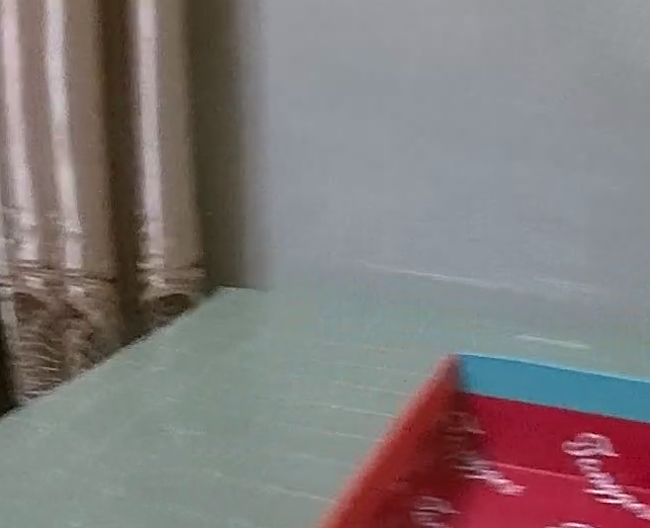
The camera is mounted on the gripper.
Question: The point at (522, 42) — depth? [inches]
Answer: 23.1 in.

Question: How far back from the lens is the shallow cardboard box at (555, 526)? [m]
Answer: 0.310 m.

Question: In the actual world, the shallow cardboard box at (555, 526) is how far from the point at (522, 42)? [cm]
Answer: 41.3 cm.

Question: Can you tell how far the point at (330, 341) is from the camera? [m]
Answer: 0.560 m.

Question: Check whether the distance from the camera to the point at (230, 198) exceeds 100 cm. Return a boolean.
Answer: False

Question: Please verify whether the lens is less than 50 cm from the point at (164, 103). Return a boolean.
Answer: False

